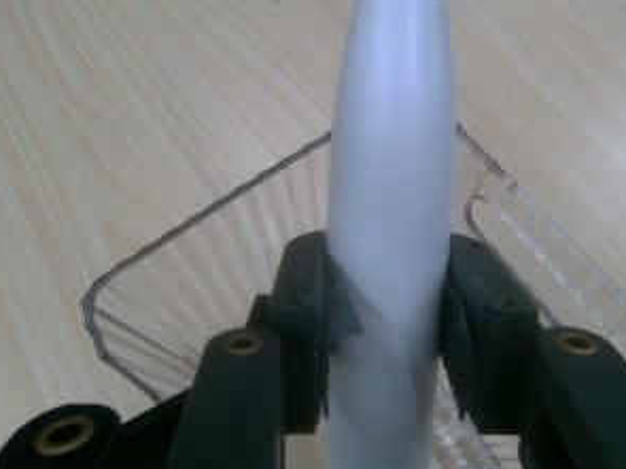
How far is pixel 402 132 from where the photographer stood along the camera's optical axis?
7.8cm

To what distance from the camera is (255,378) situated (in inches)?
2.39

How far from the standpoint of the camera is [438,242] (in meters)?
0.083

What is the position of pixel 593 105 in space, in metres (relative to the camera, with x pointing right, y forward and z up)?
(0.157, 0.249, 0.073)

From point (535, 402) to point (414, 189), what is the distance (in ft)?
0.126

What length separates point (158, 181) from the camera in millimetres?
238

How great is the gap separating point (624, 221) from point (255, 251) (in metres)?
0.180

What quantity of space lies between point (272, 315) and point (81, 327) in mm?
168

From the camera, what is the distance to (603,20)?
0.277 metres

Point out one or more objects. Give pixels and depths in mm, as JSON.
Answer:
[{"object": "handle", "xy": [391, 183], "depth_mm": 79}]

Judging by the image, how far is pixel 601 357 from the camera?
6.2 cm

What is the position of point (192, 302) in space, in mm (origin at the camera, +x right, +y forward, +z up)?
(-54, 209, -30)

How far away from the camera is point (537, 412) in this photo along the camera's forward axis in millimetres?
65

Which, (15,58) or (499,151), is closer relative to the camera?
(499,151)

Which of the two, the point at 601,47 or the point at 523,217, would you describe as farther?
the point at 601,47

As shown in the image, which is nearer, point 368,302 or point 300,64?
point 368,302

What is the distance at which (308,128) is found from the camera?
0.816 ft

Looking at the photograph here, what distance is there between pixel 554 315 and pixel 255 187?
15.2cm
